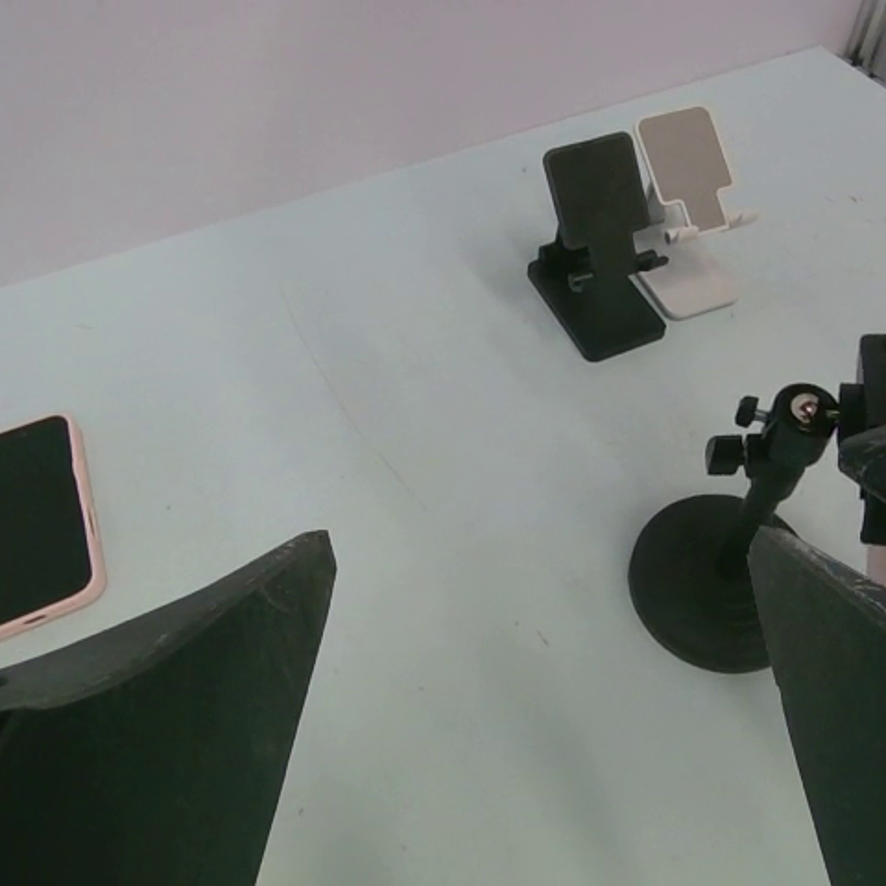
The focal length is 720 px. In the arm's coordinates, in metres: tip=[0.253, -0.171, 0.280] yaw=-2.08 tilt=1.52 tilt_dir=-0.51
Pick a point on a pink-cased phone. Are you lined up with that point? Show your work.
Pink-cased phone: at (91, 591)
Spot straight below the gripper: (540, 798)
Offset right in the image ≈ -0.265 m
Offset up in the image ≈ 0.109 m
Image right, in the arm's axes = (cos(yaw), sin(yaw)) = (cos(-2.08), sin(-2.08)) = (-0.487, -0.873)
Image up, in the arm's axes = (-sin(yaw), cos(yaw)) = (0.873, -0.487)
Move = offset right × image right + offset up × image up = -0.265 × (-0.487, -0.873) + 0.109 × (0.873, -0.487) = (0.224, 0.178) m
New position = tip + move = (0.253, -0.171) + (0.224, 0.178) = (0.477, 0.007) m
Length of the move = √(0.224² + 0.178²) = 0.286 m
Lined up (within 0.02 m)? 0.286 ≥ 0.02, so no
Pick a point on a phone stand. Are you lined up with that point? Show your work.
Phone stand: at (584, 272)
Spot straight below the gripper: (540, 798)
Offset right in the image ≈ 0.030 m
Offset up in the image ≈ 0.332 m
Image right, in the arm's axes = (cos(yaw), sin(yaw)) = (cos(-2.08), sin(-2.08)) = (-0.487, -0.873)
Image up, in the arm's axes = (-sin(yaw), cos(yaw)) = (0.873, -0.487)
Move = offset right × image right + offset up × image up = 0.030 × (-0.487, -0.873) + 0.332 × (0.873, -0.487) = (0.275, -0.188) m
New position = tip + move = (0.253, -0.171) + (0.275, -0.188) = (0.528, -0.359) m
Length of the move = √(0.275² + (-0.188)²) = 0.333 m
Lined up (within 0.02 m)? 0.333 ≥ 0.02, so no
